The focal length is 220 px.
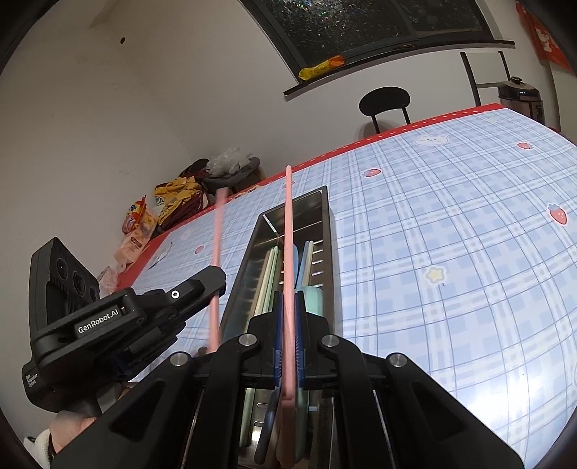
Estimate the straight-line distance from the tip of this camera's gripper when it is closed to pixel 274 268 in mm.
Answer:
124

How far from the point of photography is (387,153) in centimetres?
33.1

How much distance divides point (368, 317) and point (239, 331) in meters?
0.107

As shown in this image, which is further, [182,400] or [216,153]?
[216,153]

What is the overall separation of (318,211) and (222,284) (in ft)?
0.539

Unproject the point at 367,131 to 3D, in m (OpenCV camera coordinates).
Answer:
(0.432, -0.581, 1.039)

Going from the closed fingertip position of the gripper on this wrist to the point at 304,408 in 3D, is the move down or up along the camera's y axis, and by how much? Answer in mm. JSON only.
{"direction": "down", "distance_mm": 73}

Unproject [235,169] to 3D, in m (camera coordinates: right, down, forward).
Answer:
(-0.261, -0.354, 1.064)

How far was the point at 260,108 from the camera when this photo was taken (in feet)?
3.485

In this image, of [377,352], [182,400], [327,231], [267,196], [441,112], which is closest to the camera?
[182,400]

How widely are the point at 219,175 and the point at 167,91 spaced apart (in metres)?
0.748

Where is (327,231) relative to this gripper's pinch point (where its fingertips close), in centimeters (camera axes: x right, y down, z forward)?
(3.4, -4.3, 5.9)

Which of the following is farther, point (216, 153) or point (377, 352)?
point (216, 153)

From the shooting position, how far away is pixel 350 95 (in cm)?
92.9

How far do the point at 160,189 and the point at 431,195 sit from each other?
1189 mm

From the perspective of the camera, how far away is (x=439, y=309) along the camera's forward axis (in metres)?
0.123

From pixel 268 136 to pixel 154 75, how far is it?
92.4 cm

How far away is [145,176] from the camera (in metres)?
0.994

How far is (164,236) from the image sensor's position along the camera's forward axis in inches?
28.31

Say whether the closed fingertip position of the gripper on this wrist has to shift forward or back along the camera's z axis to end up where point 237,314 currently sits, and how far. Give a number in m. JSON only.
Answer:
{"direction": "forward", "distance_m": 0.053}

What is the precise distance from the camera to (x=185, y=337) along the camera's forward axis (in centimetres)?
24.0

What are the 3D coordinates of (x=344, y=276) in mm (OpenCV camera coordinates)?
(52, 34, 195)

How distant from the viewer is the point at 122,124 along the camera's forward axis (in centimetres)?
86.6

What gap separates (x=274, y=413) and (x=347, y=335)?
3.10 inches

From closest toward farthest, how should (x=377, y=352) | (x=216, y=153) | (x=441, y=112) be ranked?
(x=377, y=352) < (x=441, y=112) < (x=216, y=153)

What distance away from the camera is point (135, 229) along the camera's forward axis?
777mm
